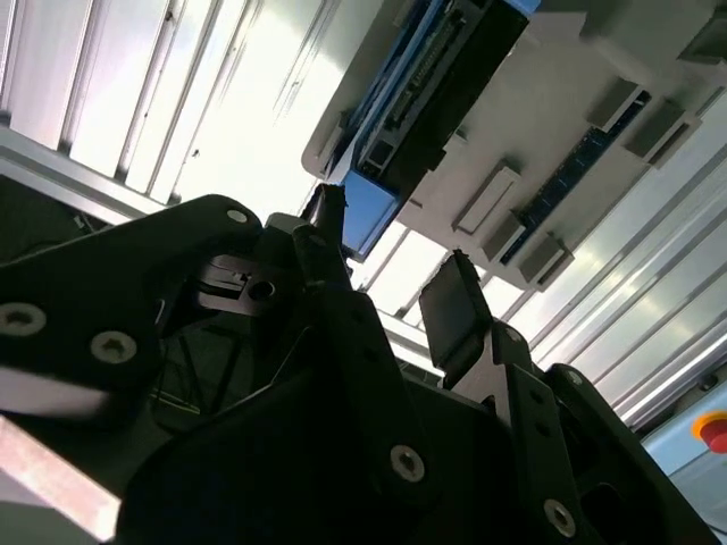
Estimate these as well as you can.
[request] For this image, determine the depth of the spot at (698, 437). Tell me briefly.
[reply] It's about 40.6 cm away.
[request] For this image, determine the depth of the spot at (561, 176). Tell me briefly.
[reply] It's about 30.1 cm away.
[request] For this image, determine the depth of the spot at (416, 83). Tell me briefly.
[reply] It's about 14.6 cm away.
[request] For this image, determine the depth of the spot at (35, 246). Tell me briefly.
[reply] It's about 127.3 cm away.
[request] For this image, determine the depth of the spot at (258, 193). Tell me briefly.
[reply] It's about 32.9 cm away.
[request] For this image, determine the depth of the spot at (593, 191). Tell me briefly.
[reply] It's about 31.8 cm away.
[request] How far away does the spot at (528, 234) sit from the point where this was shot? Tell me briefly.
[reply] 30.6 cm or so.
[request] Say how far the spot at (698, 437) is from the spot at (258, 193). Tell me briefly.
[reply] 44.2 cm
